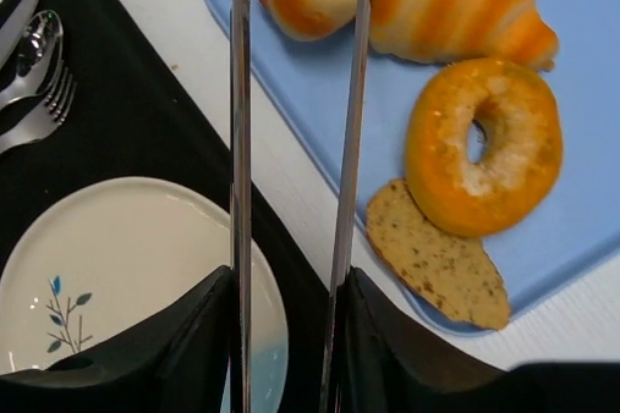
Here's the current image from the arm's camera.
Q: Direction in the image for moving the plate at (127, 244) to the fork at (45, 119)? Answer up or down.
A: up
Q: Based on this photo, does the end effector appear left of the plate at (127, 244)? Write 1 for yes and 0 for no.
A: 0
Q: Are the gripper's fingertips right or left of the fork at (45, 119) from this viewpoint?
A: right
